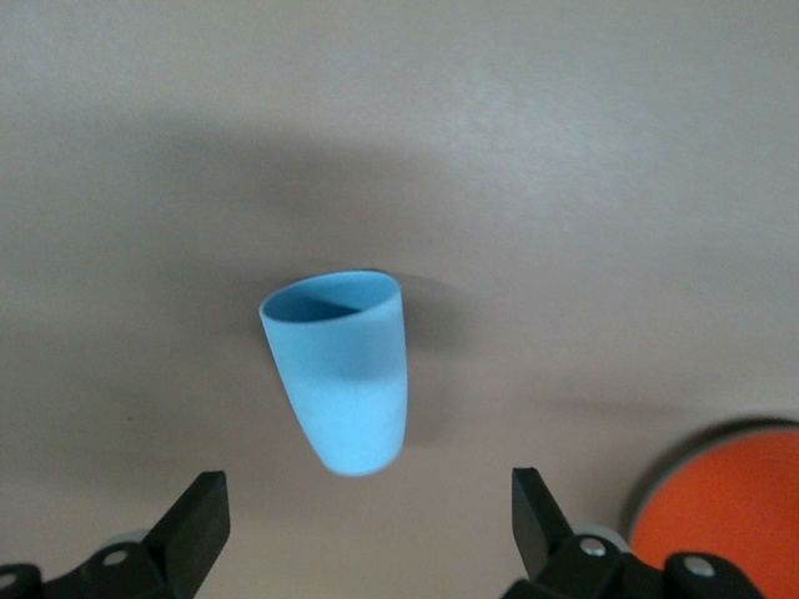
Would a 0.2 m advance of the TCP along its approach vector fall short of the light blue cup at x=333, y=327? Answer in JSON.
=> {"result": false}
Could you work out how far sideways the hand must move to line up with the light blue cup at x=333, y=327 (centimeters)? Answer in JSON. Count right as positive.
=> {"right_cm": -2.1}
